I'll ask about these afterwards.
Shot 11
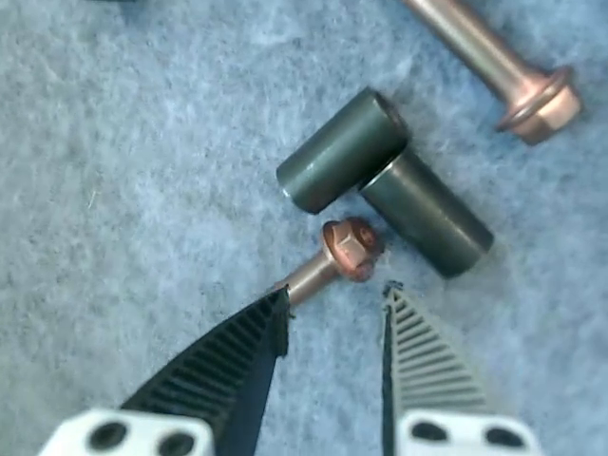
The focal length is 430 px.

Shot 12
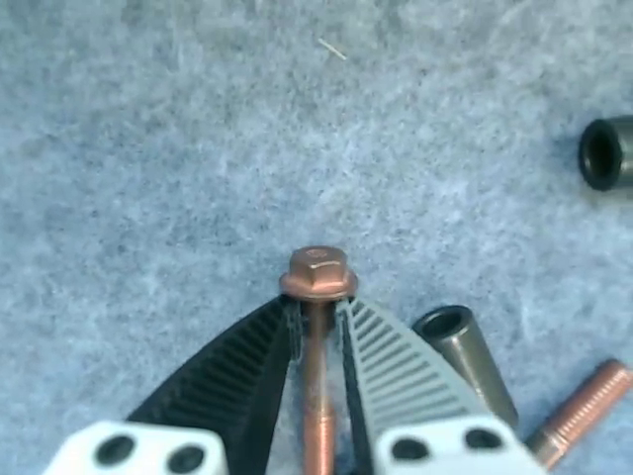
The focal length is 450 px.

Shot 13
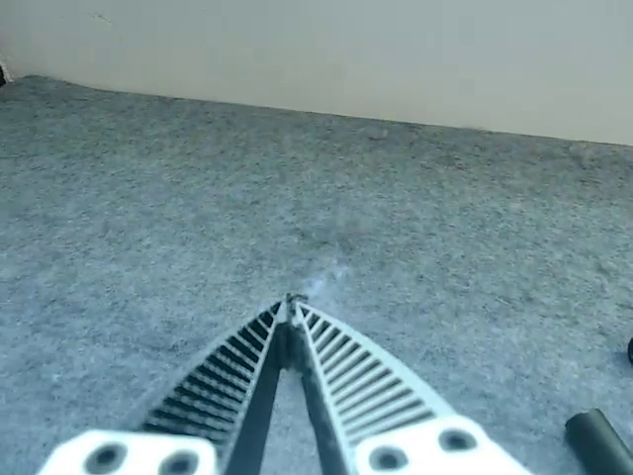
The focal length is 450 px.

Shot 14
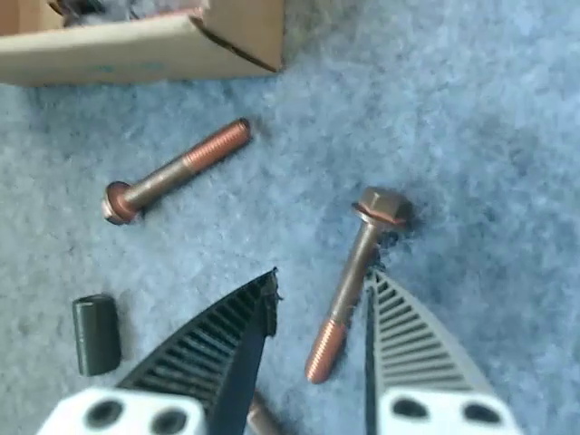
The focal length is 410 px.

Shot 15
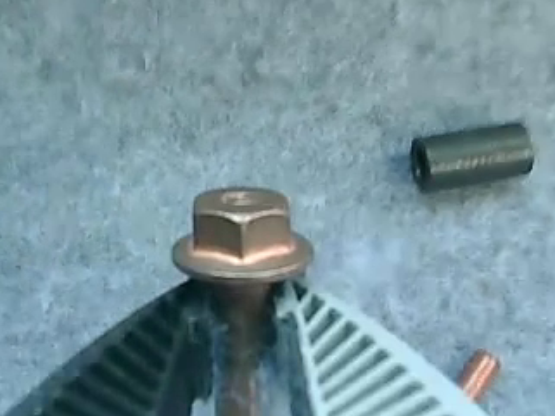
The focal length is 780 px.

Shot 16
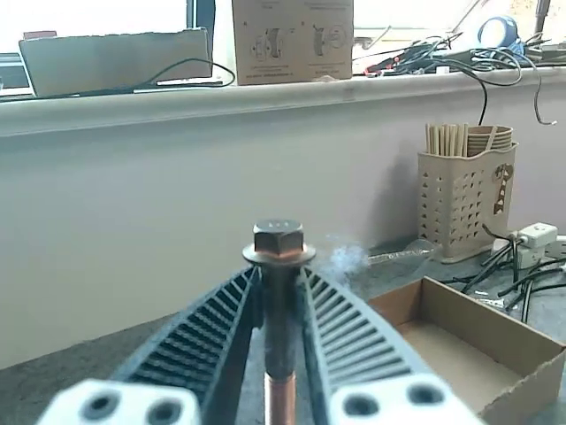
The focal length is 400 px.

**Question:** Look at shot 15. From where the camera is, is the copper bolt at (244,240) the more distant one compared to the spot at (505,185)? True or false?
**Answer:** false

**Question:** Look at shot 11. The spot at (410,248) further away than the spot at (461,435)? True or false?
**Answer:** true

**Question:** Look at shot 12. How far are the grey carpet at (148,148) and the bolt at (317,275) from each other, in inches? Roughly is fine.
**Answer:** ~2 in

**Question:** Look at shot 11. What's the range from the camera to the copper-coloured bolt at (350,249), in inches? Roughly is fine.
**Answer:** Estimated at 5 in.

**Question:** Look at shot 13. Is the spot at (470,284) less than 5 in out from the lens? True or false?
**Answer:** false

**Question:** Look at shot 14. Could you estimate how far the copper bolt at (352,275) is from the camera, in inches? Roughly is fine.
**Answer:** Approximately 5 in.

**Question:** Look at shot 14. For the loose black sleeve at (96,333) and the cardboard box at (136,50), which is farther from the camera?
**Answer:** The loose black sleeve is deeper.

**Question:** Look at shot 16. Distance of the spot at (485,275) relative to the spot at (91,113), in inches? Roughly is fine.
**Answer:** Approximately 20 in.

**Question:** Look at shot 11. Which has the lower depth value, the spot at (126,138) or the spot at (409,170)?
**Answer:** That's the spot at (409,170).

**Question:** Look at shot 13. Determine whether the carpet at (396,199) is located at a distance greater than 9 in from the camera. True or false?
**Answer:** true

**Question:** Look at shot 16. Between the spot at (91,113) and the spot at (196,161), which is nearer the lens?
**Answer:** I'd say the spot at (91,113).

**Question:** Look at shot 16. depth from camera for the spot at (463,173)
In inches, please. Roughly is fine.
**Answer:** It's 22 in away.

